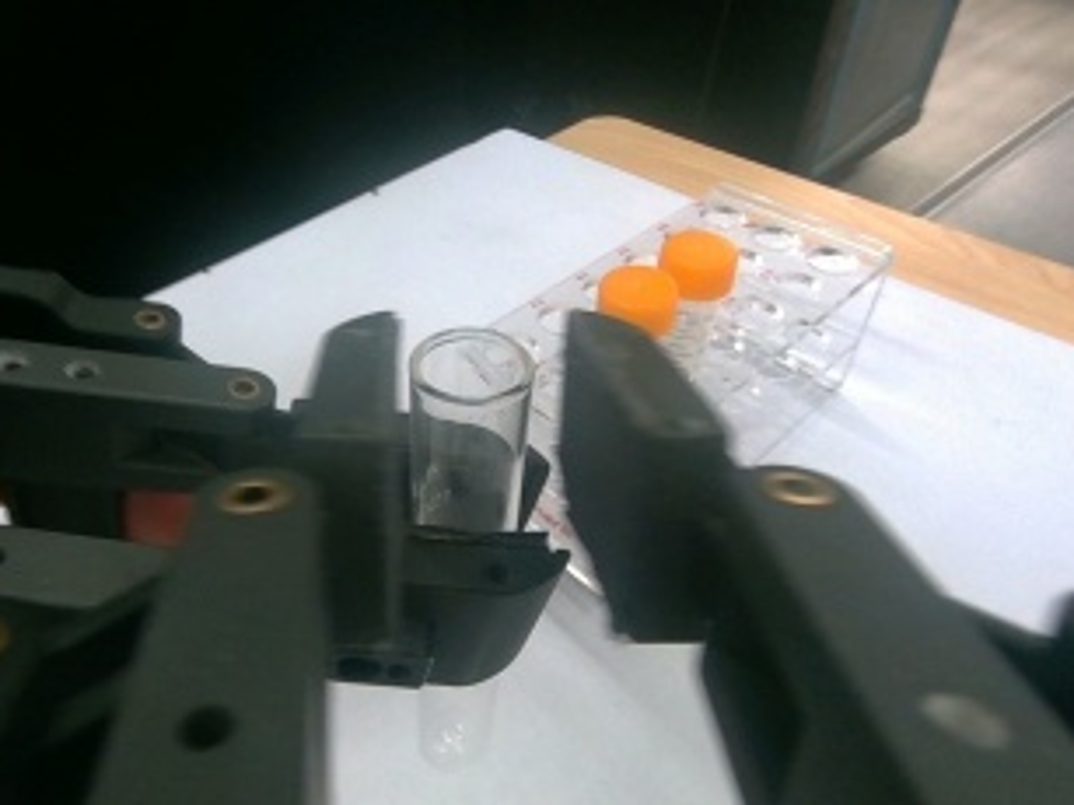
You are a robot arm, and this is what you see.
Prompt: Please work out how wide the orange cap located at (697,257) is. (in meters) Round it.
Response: Around 0.02 m across.

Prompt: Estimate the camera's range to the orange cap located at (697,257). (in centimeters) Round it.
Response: Approximately 21 cm.

